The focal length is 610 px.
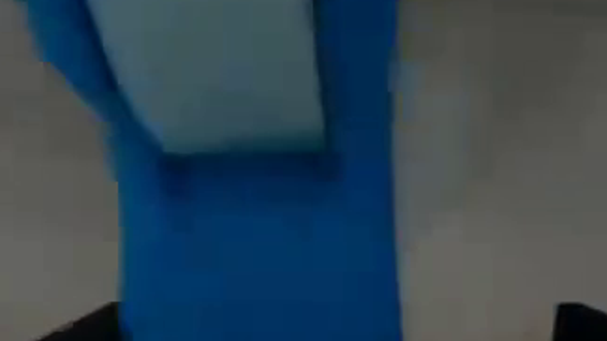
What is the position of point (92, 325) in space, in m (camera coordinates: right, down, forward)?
(-0.032, 0.023, 0.088)

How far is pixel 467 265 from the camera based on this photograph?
141 mm

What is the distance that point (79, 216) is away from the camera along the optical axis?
140 millimetres

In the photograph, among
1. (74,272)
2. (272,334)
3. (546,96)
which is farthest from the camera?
(74,272)

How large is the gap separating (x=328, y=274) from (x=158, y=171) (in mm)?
31

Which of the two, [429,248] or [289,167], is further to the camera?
[429,248]

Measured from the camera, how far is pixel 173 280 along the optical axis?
9.2cm

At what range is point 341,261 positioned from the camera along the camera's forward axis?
0.09m

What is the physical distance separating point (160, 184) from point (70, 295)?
2.89 inches

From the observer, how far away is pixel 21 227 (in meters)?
0.14

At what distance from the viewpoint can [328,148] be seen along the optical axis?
9.3cm

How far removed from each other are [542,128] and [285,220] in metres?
0.06

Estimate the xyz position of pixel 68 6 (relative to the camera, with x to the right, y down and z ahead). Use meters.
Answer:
(-0.031, -0.021, 0.080)

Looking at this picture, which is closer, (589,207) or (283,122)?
(283,122)

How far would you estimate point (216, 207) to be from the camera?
0.09 m

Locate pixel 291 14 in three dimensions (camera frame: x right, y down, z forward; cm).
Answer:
(-0.2, -2.0, 7.9)

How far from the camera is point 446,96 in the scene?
0.409 feet

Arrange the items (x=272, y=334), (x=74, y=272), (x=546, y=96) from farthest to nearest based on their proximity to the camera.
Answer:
(x=74, y=272) > (x=546, y=96) > (x=272, y=334)

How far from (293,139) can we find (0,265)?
0.10 m

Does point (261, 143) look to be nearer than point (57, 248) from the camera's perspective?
Yes

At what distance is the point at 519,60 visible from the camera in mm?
121
